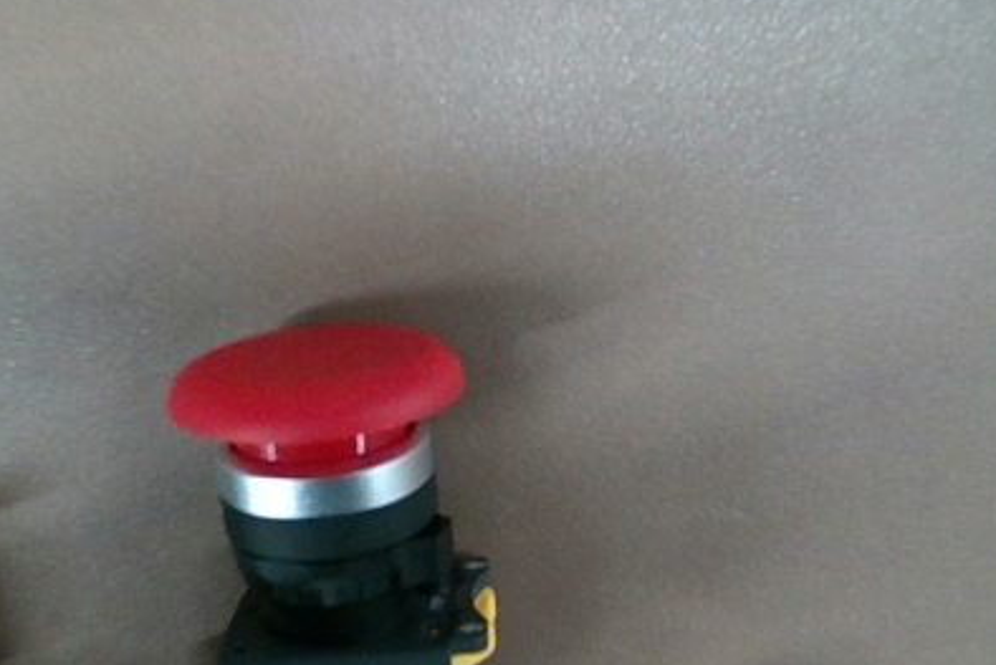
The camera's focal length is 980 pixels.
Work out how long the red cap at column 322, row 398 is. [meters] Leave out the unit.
0.037
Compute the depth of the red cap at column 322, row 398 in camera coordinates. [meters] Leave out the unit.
0.123
